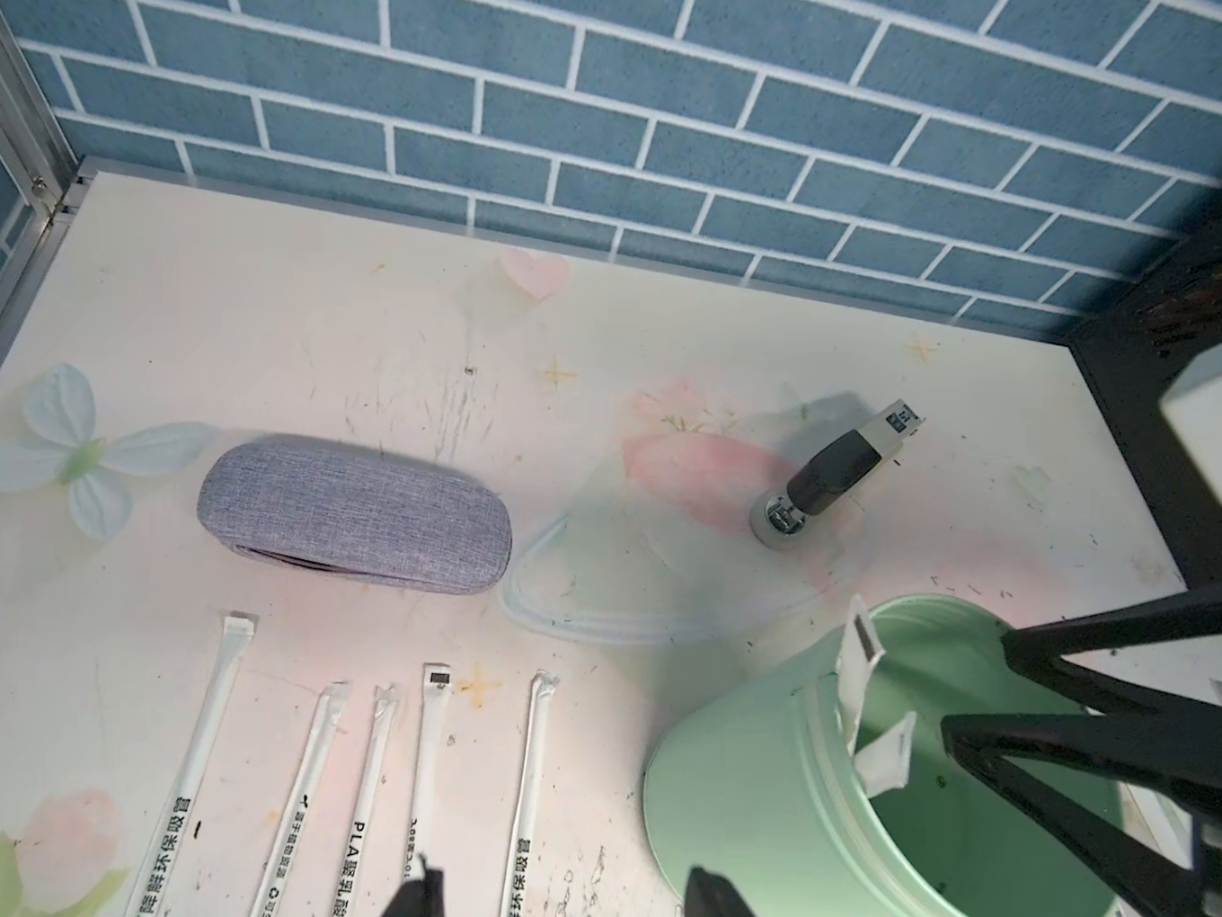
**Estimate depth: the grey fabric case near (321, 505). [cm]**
31.3 cm.

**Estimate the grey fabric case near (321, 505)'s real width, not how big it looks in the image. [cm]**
6.6 cm.

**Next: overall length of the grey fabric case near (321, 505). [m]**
0.160 m.

